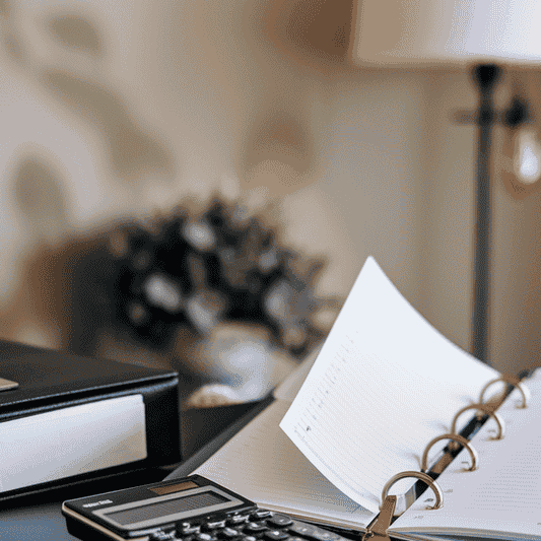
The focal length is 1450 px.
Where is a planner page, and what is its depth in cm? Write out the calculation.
Pixel: (379, 391)
Edge pixels: (338, 486), (413, 308)
Apparent span = sqrt((413 - 338)^2 + (486 - 308)^2) = 193 px
Actual span ≈ 10.5 cm
Distance = focal length * actual span / apparent span = 1450 * 10.5 / 193 = 78.9 cm
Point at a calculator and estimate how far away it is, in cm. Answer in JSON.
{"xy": [221, 539], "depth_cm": 65.1}
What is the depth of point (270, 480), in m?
0.75
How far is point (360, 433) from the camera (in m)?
0.75
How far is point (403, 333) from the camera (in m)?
0.85
